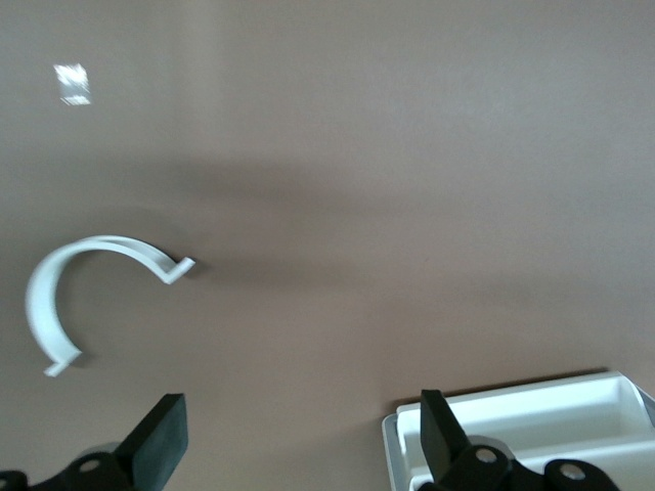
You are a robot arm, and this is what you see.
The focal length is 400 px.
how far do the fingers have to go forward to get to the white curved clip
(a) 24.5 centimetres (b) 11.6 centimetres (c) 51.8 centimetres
(a) 24.5 centimetres
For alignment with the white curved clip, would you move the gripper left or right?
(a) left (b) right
(a) left
